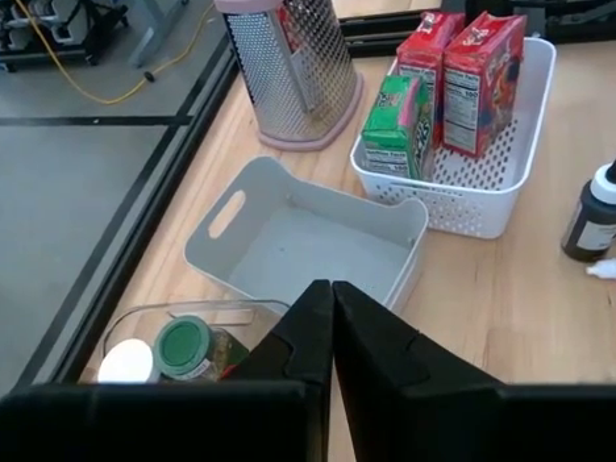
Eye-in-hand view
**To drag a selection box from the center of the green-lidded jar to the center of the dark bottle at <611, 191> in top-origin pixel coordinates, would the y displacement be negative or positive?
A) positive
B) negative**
B) negative

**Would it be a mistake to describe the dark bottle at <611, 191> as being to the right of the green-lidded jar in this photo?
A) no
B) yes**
A) no

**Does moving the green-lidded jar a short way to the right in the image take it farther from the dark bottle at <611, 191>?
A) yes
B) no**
B) no

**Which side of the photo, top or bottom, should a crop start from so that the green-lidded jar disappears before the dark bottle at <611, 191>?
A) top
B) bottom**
B) bottom

